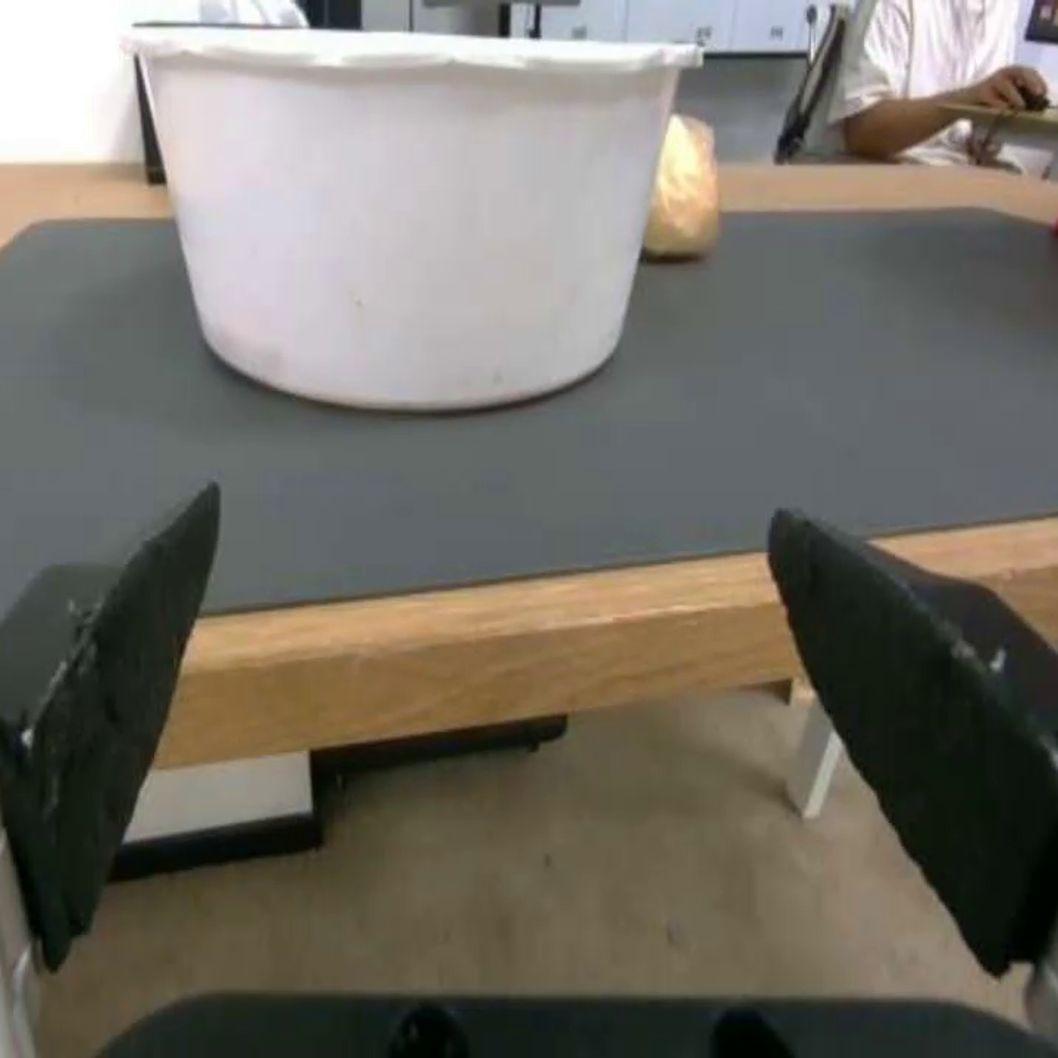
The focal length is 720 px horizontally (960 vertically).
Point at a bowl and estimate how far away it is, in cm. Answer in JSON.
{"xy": [407, 204], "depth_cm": 23.6}
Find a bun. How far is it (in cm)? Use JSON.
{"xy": [682, 187], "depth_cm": 44.8}
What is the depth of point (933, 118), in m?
1.686
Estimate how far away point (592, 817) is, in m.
1.177
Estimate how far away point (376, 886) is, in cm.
107.0
